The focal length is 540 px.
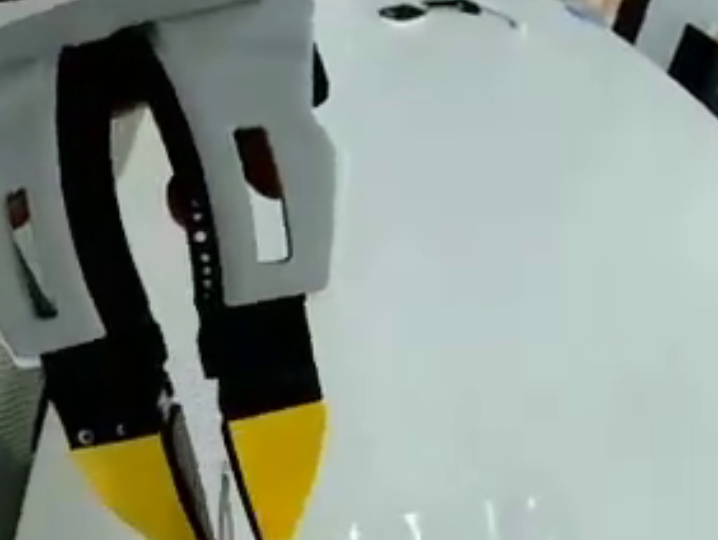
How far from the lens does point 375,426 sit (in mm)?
247

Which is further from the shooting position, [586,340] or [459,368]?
[586,340]

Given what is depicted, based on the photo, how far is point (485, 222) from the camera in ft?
1.30

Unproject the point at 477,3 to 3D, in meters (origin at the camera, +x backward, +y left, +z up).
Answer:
(-0.967, -0.263, 0.522)

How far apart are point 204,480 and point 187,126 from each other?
0.16m

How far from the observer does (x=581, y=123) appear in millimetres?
638

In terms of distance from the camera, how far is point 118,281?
0.340 ft

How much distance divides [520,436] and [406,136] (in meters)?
0.28

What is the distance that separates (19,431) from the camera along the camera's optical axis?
203 mm

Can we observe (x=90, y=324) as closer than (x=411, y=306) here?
Yes

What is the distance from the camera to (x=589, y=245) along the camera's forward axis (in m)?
0.42

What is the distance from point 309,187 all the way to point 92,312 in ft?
0.17

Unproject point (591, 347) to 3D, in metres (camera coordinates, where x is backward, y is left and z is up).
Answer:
(-0.334, -0.159, -0.048)

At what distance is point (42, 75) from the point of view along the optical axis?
8.5 centimetres

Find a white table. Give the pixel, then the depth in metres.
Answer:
(599,309), 0.366 metres

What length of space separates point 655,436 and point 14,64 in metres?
0.36

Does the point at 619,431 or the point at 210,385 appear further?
the point at 619,431

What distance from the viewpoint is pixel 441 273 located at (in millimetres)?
340
